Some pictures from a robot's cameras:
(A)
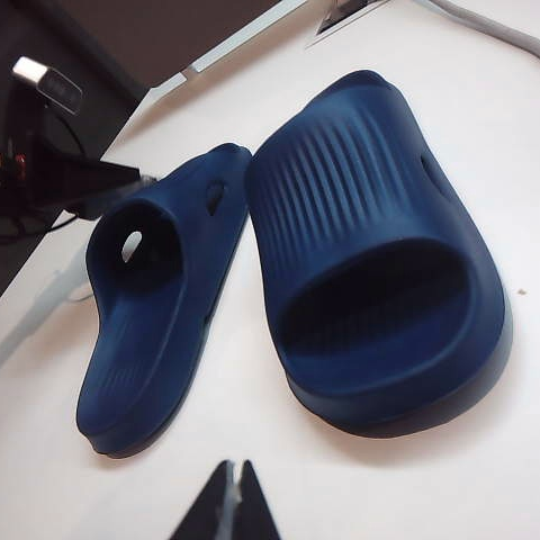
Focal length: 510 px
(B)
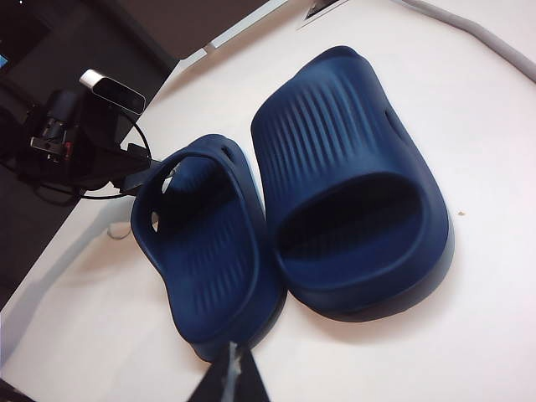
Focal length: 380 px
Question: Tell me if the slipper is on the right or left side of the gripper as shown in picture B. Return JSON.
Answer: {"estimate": "right"}

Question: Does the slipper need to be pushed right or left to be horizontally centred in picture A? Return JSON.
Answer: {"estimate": "right"}

